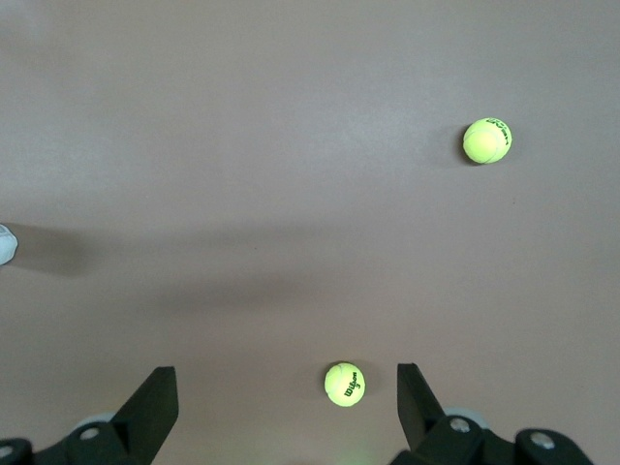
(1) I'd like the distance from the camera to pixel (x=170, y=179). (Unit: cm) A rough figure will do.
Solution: 62 cm
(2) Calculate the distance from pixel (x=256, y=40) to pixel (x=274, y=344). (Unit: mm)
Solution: 504 mm
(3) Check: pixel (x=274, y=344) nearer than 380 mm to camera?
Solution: no
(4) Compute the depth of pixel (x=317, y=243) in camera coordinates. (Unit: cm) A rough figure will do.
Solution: 63 cm
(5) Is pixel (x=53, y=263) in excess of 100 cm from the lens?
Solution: no
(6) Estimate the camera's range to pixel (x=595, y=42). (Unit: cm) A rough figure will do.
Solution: 57 cm
